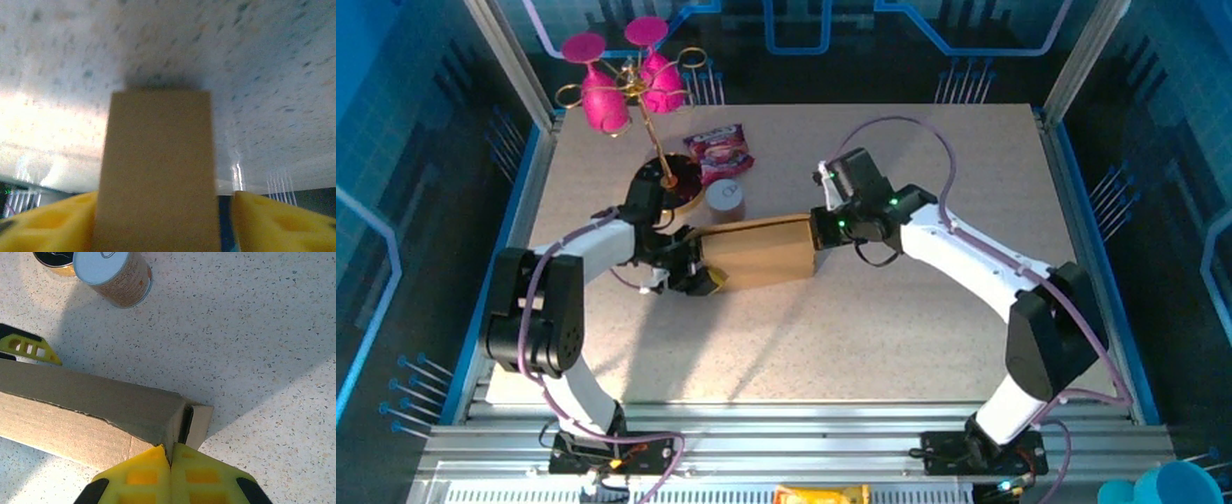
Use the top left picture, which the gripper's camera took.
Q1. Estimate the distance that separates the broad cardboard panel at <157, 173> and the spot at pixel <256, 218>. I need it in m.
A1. approx 0.04 metres

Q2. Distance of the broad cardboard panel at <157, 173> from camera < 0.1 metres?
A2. yes

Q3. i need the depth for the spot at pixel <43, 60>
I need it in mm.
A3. The camera is 75 millimetres from the spot at pixel <43, 60>.

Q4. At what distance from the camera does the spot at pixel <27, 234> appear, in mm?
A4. Close to 58 millimetres.

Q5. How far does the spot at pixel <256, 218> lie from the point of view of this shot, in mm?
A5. I'd estimate 66 millimetres.

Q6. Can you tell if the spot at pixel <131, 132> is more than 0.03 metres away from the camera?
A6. yes

